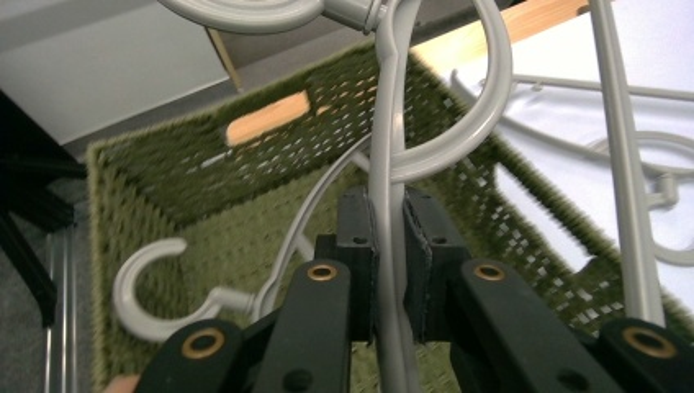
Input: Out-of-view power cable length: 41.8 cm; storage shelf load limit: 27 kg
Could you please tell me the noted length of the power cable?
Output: 41.8 cm
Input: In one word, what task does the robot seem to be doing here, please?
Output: Sorting
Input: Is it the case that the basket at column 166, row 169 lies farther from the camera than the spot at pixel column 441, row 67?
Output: no
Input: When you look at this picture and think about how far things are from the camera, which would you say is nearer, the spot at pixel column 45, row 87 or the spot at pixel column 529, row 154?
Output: the spot at pixel column 529, row 154
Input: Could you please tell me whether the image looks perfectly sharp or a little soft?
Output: A little soft
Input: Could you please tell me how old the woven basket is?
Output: I'm afraid the basket's age can't be told from the photo.
